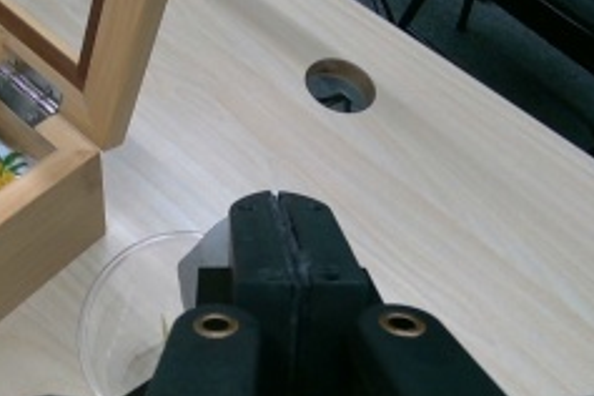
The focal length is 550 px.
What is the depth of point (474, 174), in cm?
34.9
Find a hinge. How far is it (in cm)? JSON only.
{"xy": [26, 93], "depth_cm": 23.4}
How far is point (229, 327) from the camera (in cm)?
7.3
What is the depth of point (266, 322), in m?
0.081
